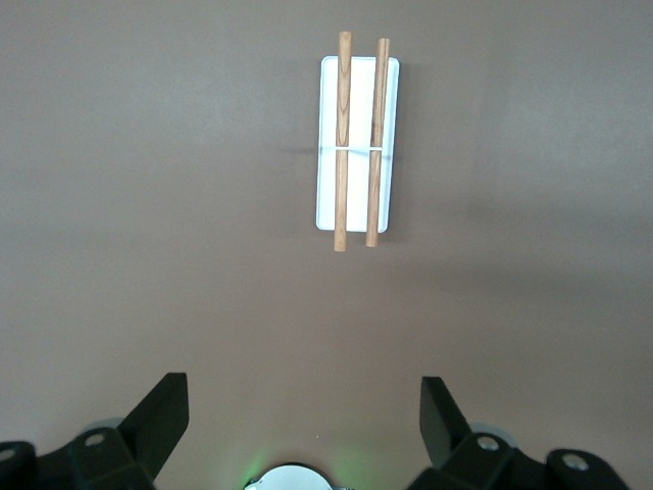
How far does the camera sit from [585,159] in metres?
0.551

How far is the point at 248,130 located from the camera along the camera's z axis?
22.61 inches

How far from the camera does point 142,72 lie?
565 mm

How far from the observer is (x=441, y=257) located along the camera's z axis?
600 millimetres

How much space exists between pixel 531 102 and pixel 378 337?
0.409 m

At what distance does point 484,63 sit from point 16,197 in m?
0.730

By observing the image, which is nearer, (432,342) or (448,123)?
(448,123)

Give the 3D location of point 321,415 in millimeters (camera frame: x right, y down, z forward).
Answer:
(-13, 287, 678)

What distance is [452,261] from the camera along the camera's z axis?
0.600 m

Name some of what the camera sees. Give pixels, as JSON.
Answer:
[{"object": "rack", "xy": [356, 143]}]

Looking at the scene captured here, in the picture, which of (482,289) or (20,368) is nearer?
(482,289)

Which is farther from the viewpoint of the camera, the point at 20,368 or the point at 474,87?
the point at 20,368

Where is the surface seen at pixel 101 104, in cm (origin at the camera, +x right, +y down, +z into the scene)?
(-33.7, -21.3, 57.8)

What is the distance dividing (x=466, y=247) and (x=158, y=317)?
508mm

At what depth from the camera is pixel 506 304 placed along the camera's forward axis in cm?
61.0

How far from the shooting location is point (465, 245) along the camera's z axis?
0.592m

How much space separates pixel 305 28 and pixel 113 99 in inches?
11.74

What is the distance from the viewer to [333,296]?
62.6 centimetres
